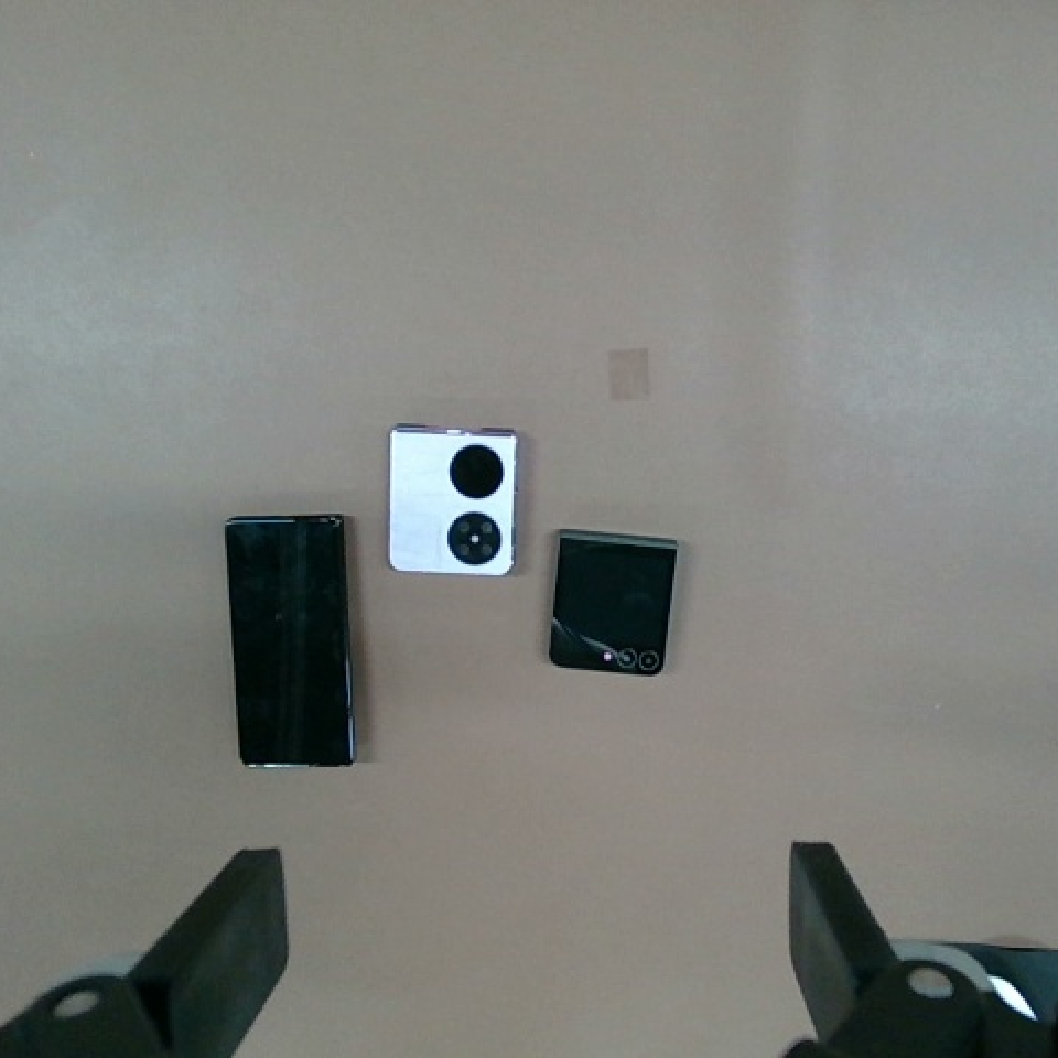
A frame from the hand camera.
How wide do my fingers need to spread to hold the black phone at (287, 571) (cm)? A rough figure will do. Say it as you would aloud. seven centimetres
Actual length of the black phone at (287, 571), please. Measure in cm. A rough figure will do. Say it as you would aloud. sixteen centimetres
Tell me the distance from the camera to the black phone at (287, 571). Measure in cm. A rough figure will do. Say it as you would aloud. fifty-two centimetres
